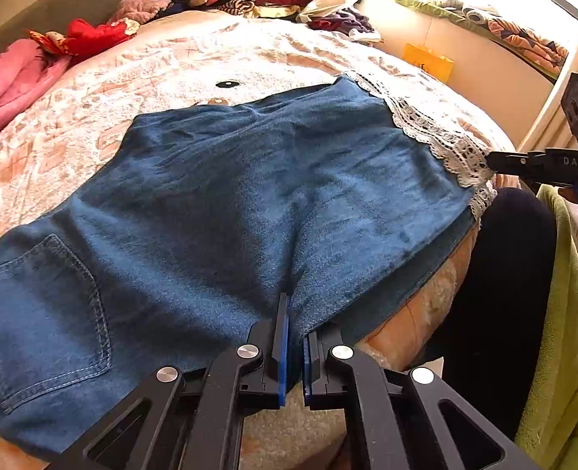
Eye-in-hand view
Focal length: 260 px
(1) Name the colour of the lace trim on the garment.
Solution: The lace trim is off-white.
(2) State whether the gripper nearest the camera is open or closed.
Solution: The gripper is nearly closed, pinching fabric between its fingers.
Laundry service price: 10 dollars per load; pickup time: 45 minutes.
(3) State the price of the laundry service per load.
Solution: The laundry service costs 10 dollars per load.
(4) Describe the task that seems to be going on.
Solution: A garment seems to be getting folded or straightened out on a bed.
(5) So how far away from us is the dark-clothed knee at pixel <502, 287> in this picture? Reply in plain English.
Solution: About 0.174 meters from the camera.
